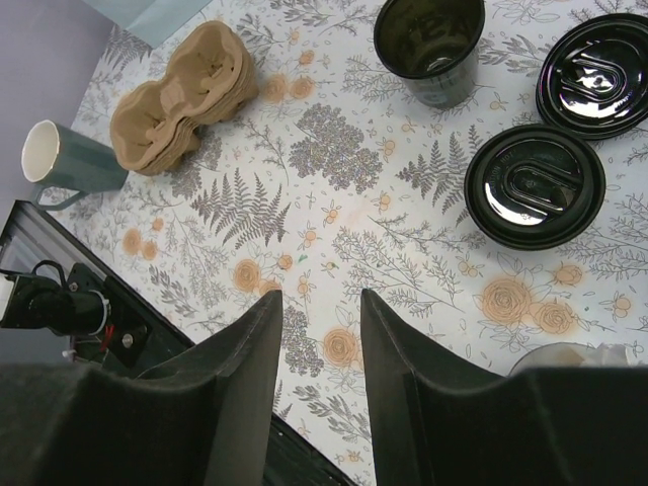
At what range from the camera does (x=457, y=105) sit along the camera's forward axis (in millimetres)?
401

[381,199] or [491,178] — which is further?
[381,199]

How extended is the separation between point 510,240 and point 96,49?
75.5 cm

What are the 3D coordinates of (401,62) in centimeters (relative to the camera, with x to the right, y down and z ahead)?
(7.4, -17.9, 38.2)

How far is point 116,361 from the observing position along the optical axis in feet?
1.86

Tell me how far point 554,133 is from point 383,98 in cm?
21.0

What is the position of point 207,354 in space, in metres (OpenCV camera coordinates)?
(-0.025, 0.023, 0.085)

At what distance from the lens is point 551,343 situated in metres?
0.34

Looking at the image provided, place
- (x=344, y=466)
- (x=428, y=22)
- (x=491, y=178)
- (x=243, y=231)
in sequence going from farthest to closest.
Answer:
(x=243, y=231) → (x=344, y=466) → (x=428, y=22) → (x=491, y=178)

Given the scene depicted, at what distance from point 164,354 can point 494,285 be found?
42.2 centimetres

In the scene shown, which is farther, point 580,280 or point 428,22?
point 428,22

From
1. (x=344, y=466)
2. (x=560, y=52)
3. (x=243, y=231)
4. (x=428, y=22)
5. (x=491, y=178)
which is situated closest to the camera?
(x=491, y=178)

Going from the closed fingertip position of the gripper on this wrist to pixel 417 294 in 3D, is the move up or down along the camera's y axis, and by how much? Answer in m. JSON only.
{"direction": "down", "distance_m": 0.027}

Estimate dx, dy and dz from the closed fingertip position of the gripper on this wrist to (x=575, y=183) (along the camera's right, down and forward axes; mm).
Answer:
(165, -61, 107)

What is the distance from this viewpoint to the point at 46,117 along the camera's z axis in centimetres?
68.1

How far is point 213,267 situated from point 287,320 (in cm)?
12.9

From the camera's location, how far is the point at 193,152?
55.1 centimetres

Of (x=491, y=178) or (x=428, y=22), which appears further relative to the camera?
(x=428, y=22)

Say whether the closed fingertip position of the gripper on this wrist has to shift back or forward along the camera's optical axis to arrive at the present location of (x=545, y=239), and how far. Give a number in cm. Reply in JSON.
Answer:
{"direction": "forward", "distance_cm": 12.4}

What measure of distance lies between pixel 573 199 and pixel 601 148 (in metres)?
0.13

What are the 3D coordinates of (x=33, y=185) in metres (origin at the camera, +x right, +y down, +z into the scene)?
(-0.534, -0.113, 0.723)

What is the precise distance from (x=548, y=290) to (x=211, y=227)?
1.289 feet

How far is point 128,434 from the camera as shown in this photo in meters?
0.04

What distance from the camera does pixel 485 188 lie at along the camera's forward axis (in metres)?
0.28

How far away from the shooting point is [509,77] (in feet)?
1.25

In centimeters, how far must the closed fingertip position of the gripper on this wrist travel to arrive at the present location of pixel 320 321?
29.8

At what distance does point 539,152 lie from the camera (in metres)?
0.27
